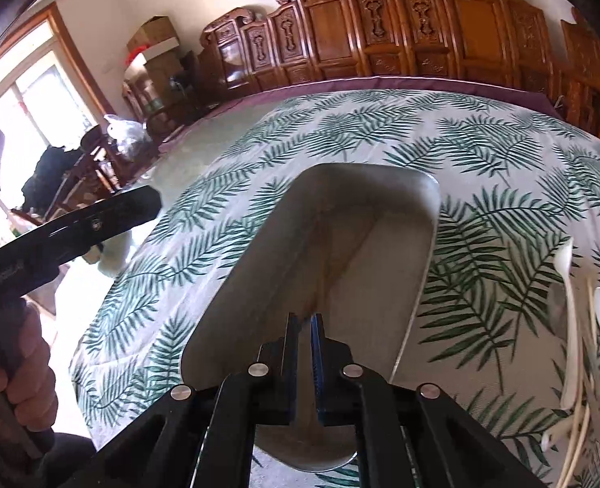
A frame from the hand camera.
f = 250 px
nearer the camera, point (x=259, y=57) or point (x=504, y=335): Point (x=504, y=335).
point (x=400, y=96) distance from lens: 40.8 cm.
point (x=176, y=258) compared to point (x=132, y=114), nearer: Point (x=176, y=258).
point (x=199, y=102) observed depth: 146.6 cm.
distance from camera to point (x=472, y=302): 14.6 cm.
